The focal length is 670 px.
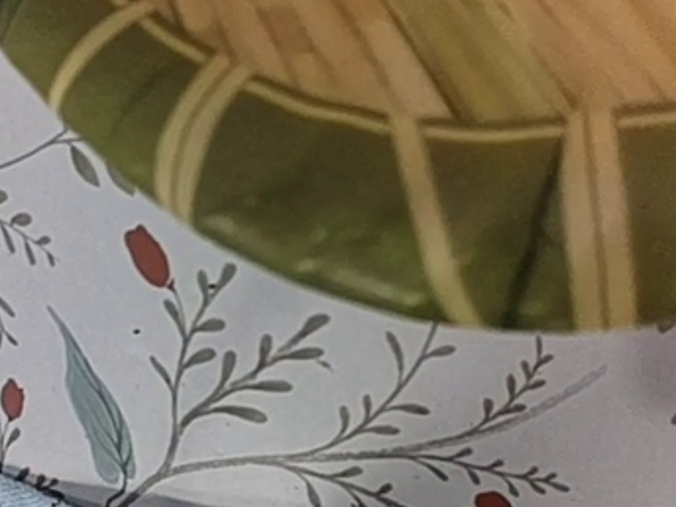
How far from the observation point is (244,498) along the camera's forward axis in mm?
99

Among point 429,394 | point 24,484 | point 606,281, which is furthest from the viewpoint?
point 24,484

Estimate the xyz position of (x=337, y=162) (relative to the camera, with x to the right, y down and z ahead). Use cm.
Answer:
(0.0, -0.6, 4.3)

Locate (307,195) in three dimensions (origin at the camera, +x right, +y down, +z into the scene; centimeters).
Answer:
(-0.2, -0.4, 4.3)

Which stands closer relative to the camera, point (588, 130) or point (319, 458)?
point (588, 130)

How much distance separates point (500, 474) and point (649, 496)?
2.0cm

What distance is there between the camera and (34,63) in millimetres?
51

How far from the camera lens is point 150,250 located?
3.75 inches

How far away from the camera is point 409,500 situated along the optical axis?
0.288 feet

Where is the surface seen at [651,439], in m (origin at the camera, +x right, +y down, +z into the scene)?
(0.038, 0.022, 0.073)

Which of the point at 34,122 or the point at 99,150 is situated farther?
the point at 34,122

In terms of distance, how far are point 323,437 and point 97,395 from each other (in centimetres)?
4.2

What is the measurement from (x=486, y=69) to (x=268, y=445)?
0.068 m

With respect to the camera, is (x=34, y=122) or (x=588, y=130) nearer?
(x=588, y=130)

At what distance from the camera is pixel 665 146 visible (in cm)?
3.7

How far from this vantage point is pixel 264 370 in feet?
0.302

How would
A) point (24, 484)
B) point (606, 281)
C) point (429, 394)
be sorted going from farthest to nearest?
point (24, 484) → point (429, 394) → point (606, 281)

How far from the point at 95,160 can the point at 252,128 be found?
5.9 centimetres

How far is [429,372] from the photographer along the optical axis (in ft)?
0.271

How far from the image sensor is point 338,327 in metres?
0.086

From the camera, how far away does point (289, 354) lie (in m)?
0.090
